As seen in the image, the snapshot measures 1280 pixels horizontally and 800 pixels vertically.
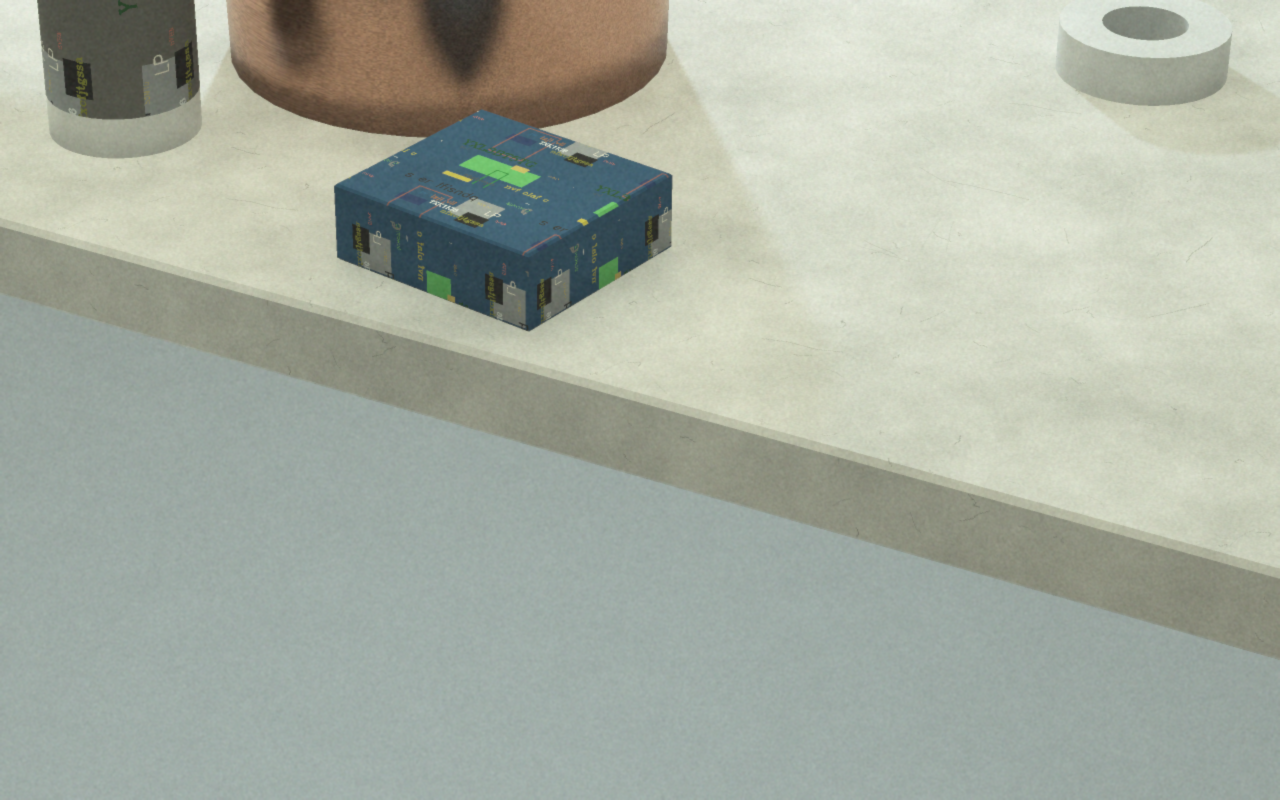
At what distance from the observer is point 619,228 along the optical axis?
3.386ft

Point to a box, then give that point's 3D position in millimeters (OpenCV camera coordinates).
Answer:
[504,218], at (-43, -58, 1017)

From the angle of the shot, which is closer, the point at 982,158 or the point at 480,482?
the point at 982,158

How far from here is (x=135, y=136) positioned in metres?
1.11

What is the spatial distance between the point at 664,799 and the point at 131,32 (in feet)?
3.71

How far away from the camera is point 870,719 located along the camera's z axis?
2.22 metres

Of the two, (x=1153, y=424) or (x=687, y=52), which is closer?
(x=1153, y=424)

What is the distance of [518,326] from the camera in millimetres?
1011

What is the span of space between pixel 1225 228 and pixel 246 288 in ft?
1.08

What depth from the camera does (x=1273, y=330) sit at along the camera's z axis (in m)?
1.01

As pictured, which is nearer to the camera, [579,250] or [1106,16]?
[579,250]

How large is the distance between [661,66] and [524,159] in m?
0.15

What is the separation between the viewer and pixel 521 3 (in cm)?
111.3

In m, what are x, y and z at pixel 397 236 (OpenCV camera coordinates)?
(-0.078, -0.053, 1.029)

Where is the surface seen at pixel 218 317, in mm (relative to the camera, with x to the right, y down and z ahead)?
(-138, -27, 1045)

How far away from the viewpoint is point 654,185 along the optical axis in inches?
40.97

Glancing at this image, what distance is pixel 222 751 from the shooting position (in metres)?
2.18

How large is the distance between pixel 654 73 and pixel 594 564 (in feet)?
4.04
